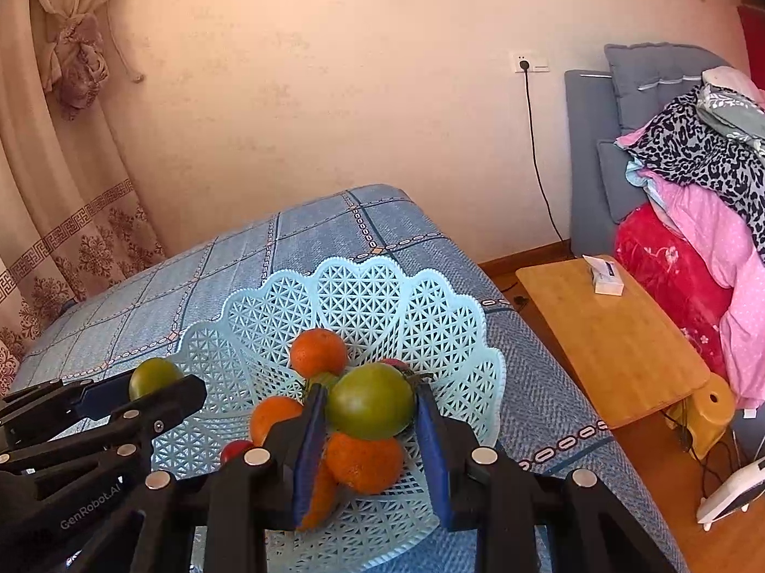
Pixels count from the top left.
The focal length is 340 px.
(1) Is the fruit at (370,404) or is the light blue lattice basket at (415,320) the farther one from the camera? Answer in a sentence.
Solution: Of the pair the fruit at (370,404) and the light blue lattice basket at (415,320), the one farther out is the light blue lattice basket.
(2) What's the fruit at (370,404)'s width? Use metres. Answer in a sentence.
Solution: The real-world width of the fruit at (370,404) is close to 0.03 meters.
